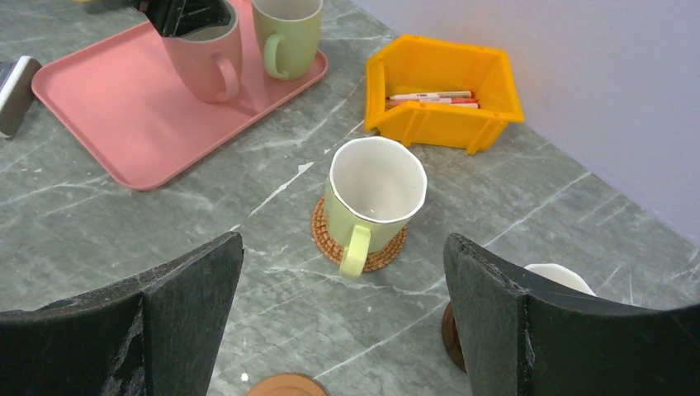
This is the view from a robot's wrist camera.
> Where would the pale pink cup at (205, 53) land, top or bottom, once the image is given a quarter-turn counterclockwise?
Bottom.
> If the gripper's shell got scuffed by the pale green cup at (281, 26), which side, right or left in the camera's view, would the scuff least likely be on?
Right.
